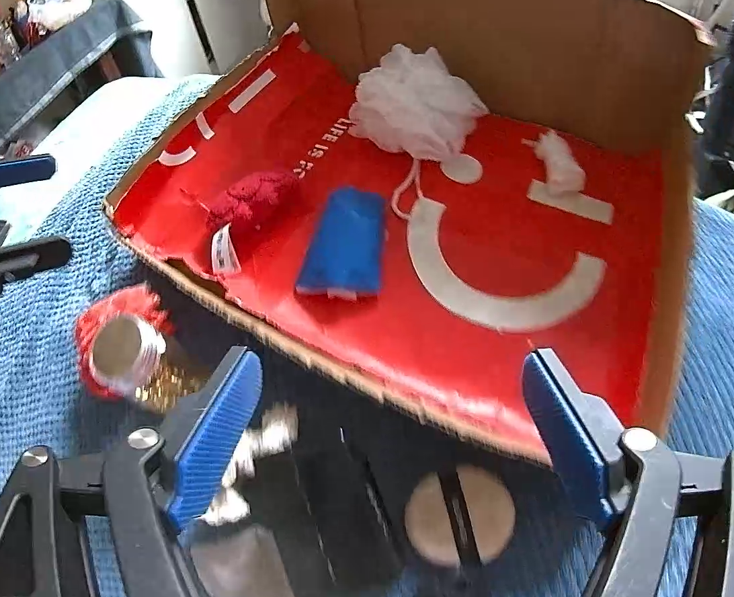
The distance separating the blue cloth at pixel x=342, y=247 and the box at pixel x=493, y=11 is roughly 20.6 cm.
From where the picture was taken, the box at pixel x=493, y=11 is about 24.1 cm away.
The round beige disc at pixel x=460, y=515 sits 18.3 cm from the camera.
Comparing how far the puff at pixel x=419, y=105 and pixel x=257, y=157 are from the camera, the nearer is the puff at pixel x=419, y=105.
Seen from the camera, the blue cloth at pixel x=342, y=247 lies at a depth of 25.6 cm.
